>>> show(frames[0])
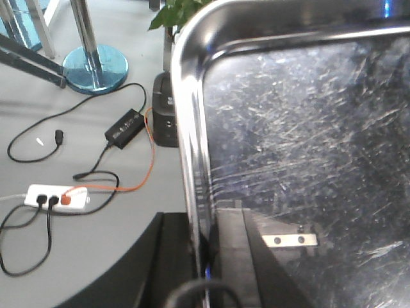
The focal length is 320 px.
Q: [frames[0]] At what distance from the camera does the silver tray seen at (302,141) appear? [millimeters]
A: The silver tray seen at (302,141) appears at a camera distance of 172mm.
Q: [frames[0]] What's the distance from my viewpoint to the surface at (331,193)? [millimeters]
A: As far as I can tell, the surface at (331,193) is 168mm from the camera.
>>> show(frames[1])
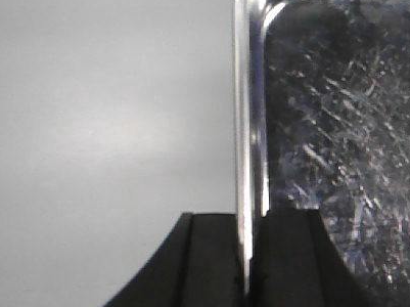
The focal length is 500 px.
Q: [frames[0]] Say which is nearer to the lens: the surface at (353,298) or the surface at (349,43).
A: In the depth comparison of the surface at (353,298) and the surface at (349,43), the closer one is the surface at (353,298).
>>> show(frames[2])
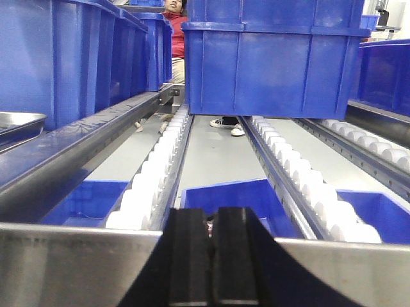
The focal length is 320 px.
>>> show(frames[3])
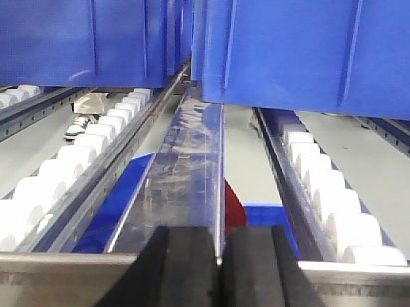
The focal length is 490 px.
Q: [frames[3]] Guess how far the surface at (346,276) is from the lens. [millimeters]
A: The surface at (346,276) lies at roughly 162mm from the camera.
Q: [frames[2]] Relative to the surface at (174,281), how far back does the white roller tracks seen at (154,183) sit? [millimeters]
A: The white roller tracks seen at (154,183) are more remote from the camera than the surface at (174,281) by 218mm.
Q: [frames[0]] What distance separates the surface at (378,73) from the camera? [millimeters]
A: Relative to the camera, the surface at (378,73) sits at a depth of 184mm.
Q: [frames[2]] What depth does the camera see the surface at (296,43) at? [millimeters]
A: Relative to the camera, the surface at (296,43) sits at a depth of 598mm.
